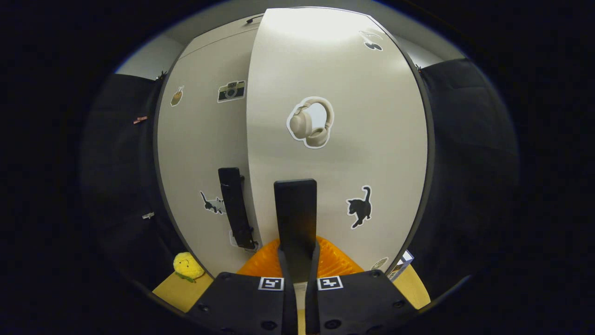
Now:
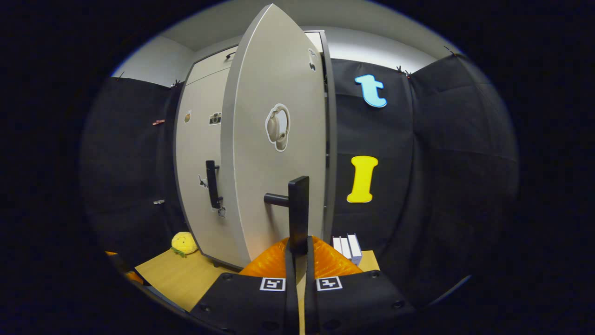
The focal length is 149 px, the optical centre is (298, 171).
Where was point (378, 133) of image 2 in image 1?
hidden
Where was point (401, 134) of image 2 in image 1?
hidden
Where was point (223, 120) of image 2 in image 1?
moved
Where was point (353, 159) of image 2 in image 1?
hidden
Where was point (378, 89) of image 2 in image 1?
hidden
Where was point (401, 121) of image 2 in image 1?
hidden
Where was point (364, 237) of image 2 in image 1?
hidden
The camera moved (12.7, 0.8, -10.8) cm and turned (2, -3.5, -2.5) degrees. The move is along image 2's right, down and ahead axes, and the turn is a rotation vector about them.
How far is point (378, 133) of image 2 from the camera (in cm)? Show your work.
Match in image 1: hidden, so can't triangulate
Estimated depth ≈ 66.4 cm
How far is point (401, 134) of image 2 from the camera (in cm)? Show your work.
Match in image 1: hidden, so can't triangulate
Estimated depth ≈ 63.5 cm
